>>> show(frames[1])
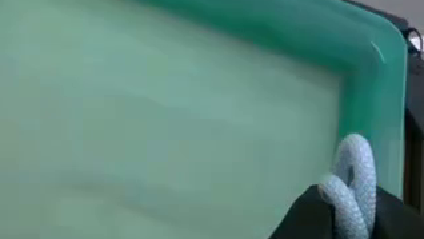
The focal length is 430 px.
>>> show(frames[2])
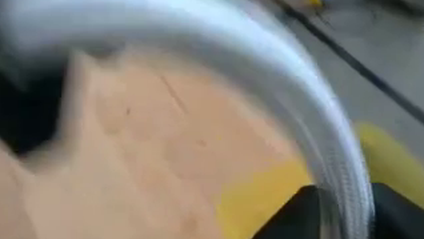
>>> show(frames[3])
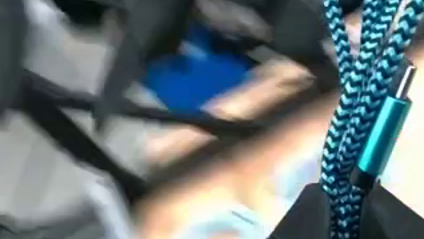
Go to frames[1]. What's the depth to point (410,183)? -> About 25.0 cm
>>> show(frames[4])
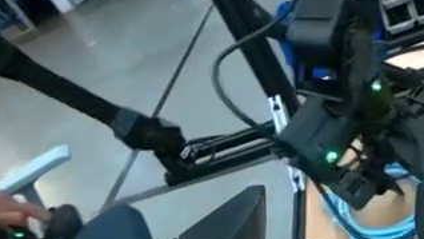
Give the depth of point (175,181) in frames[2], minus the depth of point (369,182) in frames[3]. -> 34.6 cm
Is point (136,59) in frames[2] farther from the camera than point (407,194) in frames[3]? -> Yes
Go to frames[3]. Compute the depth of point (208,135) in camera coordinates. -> About 74.7 cm
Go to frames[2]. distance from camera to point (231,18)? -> About 8.3 cm
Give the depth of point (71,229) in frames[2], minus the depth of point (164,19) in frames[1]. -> 13.0 cm
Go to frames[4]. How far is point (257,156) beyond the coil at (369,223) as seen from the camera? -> About 23.7 cm
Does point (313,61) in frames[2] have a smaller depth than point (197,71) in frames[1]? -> No
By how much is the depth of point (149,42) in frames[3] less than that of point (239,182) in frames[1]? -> 5.7 cm
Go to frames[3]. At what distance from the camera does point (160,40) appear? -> About 19.3 cm
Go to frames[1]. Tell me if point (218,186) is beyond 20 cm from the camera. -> Yes
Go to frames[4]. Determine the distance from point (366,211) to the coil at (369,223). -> About 2.2 cm
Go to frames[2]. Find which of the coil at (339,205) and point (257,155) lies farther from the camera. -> Point (257,155)
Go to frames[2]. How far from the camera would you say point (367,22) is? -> About 235.2 cm
